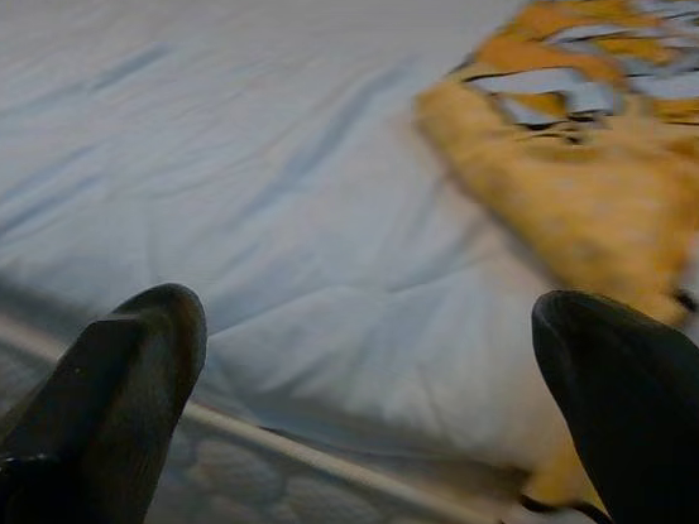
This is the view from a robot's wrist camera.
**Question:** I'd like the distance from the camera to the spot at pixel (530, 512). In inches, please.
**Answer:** approximately 8.9 in

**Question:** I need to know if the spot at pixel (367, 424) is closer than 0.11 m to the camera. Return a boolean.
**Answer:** false

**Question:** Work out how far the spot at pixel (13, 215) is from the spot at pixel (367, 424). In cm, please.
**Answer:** approximately 27.0 cm

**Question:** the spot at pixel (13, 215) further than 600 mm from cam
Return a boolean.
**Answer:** false

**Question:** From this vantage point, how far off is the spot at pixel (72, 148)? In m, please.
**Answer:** approximately 0.364 m

